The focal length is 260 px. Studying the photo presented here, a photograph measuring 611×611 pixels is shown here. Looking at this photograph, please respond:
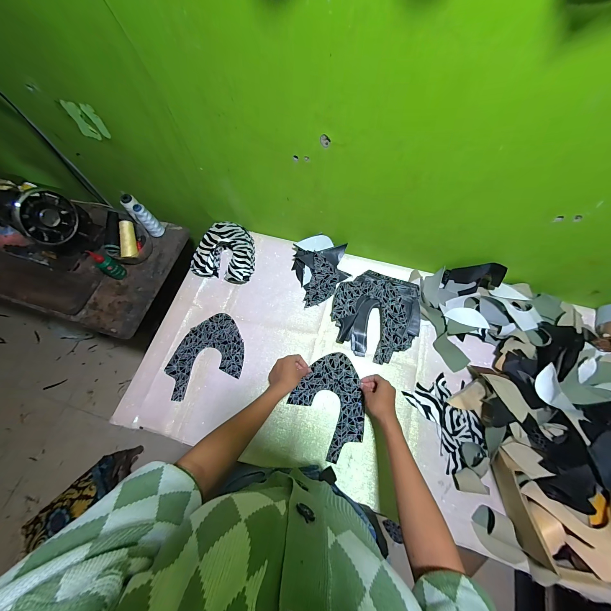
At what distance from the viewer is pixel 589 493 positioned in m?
0.45

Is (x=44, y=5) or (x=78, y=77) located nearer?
(x=44, y=5)

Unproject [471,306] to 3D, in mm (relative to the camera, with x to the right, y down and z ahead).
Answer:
(435, 4, 673)

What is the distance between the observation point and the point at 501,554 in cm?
50.5

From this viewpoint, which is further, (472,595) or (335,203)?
(335,203)

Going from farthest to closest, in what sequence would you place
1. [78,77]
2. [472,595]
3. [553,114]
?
[78,77] → [553,114] → [472,595]

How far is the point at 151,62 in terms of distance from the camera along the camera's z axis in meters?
0.45

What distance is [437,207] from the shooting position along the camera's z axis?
0.55m

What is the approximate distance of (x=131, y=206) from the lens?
769mm

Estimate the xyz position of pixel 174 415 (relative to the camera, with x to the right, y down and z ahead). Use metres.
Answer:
(-0.324, 0.273, 0.636)

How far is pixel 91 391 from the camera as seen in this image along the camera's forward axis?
1.44 m

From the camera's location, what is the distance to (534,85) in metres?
0.33

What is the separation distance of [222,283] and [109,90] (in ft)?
1.57

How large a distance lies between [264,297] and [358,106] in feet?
1.60

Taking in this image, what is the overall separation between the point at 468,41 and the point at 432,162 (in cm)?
17.3

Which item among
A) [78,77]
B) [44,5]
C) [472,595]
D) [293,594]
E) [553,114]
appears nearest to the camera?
[293,594]

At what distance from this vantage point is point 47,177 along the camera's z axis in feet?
3.46

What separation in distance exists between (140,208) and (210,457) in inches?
28.61

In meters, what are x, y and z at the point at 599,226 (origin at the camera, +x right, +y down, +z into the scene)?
(0.549, -0.148, 0.481)

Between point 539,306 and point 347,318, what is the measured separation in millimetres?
499

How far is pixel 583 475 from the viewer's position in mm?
462

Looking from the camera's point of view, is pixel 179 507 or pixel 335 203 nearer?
pixel 179 507

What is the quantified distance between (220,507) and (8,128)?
1283 mm
